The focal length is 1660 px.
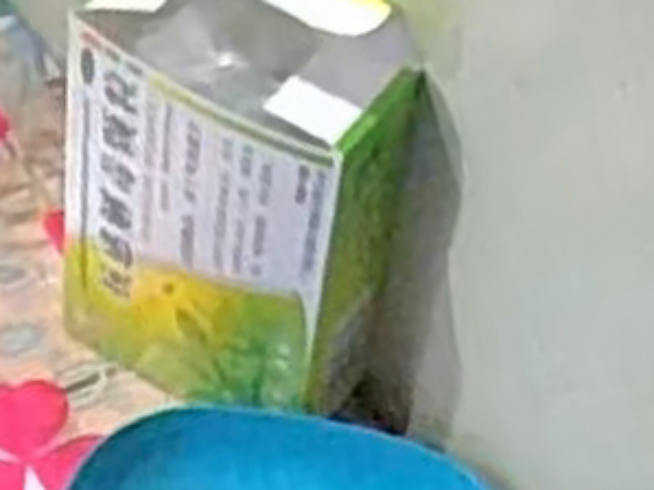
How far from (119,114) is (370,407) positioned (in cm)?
14.4

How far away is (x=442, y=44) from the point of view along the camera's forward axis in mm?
458

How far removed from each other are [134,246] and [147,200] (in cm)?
2.4

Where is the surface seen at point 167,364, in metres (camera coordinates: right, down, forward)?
(-0.052, 0.039, 0.542)

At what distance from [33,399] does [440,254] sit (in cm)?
14.6

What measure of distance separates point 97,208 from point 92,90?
4.6 cm

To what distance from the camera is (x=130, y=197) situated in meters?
0.496

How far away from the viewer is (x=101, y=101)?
1.565ft

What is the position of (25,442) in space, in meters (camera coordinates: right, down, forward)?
(-0.098, 0.064, 0.532)

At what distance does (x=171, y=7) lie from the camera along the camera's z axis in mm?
466

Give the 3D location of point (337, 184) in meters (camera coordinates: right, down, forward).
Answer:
(0.003, -0.016, 0.448)

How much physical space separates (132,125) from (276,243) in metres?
0.053

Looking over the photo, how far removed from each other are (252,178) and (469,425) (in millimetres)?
115

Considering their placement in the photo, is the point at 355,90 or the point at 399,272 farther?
the point at 399,272

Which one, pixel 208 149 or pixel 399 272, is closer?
pixel 208 149

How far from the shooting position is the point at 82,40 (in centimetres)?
47.1

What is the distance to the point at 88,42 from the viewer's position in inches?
18.47

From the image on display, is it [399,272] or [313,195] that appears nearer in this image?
[313,195]

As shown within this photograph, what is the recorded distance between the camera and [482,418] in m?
0.510

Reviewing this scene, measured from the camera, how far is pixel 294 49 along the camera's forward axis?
476mm

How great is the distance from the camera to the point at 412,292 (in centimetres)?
52.0
